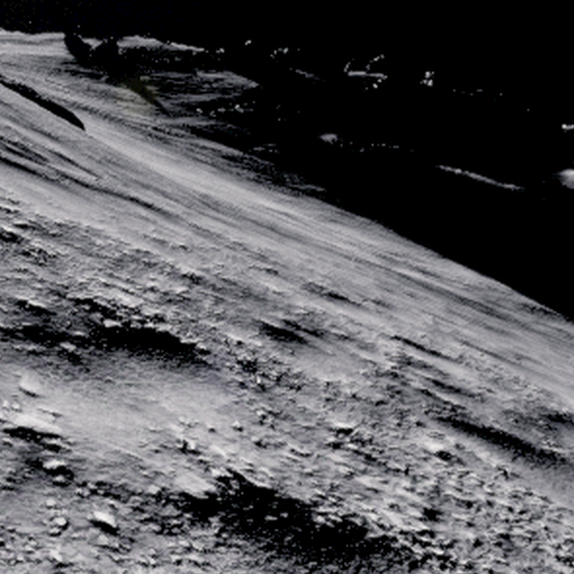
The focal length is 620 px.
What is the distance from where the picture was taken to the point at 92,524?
1.40m

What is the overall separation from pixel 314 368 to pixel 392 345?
189 cm

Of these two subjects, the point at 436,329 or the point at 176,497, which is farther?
the point at 436,329

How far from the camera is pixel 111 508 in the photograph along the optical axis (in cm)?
149

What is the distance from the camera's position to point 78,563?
4.21 ft

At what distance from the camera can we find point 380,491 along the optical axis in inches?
93.7

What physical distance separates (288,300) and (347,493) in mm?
2773

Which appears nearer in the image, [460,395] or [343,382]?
[343,382]

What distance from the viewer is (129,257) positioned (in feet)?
12.1

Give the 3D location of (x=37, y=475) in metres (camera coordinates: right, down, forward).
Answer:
(-0.59, 0.44, 1.44)

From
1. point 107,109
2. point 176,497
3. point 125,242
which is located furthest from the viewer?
point 107,109

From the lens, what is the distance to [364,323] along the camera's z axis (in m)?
5.66

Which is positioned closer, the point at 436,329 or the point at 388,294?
the point at 436,329

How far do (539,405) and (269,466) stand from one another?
4088mm

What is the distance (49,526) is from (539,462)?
314cm

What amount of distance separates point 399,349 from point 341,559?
349 centimetres

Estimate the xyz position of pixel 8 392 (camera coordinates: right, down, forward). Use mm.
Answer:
(-785, 295, 1682)

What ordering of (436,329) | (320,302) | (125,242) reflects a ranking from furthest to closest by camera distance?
(436,329) → (320,302) → (125,242)

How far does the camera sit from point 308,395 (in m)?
3.00

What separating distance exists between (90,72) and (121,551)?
52.5 metres

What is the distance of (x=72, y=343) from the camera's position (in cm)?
219

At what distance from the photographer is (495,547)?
2.41 metres

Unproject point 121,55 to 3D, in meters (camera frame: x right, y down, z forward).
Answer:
(-16.47, -23.13, 58.16)
